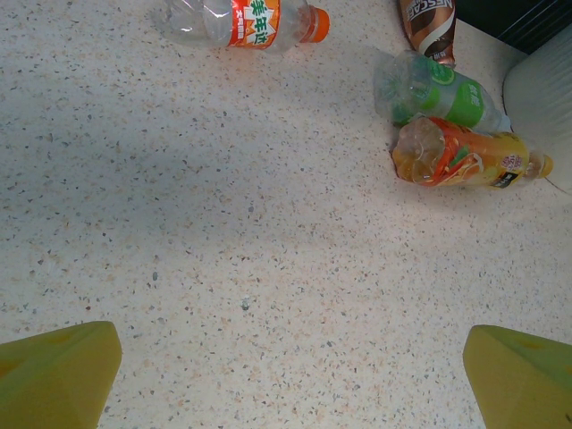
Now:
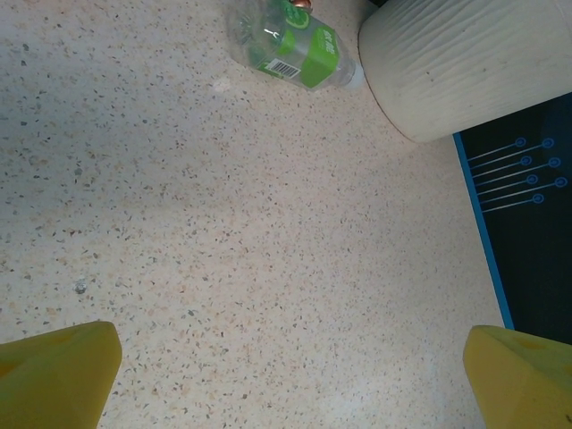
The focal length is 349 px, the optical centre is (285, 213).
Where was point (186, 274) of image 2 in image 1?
[327, 307]
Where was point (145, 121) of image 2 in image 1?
[302, 170]
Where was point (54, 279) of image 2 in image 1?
[228, 295]
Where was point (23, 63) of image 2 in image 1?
[222, 125]
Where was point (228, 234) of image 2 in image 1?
[366, 275]
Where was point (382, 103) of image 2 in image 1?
hidden
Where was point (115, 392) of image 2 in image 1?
[263, 402]
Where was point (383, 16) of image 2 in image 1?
[534, 64]
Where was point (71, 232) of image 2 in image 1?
[242, 258]
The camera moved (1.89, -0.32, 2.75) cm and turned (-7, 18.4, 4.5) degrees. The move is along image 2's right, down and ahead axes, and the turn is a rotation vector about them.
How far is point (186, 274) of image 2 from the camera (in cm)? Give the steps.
Match in image 1: (327, 307)
Lens distortion: small
Without the rotation = (327, 307) rotated by (7, -18.4, -4.5) degrees = (220, 264)
Shift in x = 220 - 186 = 34 px
Pixels from centre = 220 - 285 = -65 px
Depth = (focal length × move right - pixels from centre × move ahead) / shift = (349 × 1.89 - (-65) × 2.75) / 34 = (659.61 - (-178.75)) / 34 = 838.36 / 34 = 24.7 cm
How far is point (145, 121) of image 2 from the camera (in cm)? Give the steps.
Match in image 1: (302, 170)
Lens distortion: small
Without the rotation = (302, 170) rotated by (7, -18.4, -4.5) degrees = (181, 126)
Shift in x = 181 - 145 = 36 px
Pixels from centre = 181 - 285 = -104 px
Depth = (focal length × move right - pixels from centre × move ahead) / shift = (349 × 1.89 - (-104) × 2.75) / 36 = (659.61 - (-286)) / 36 = 945.61 / 36 = 26.3 cm
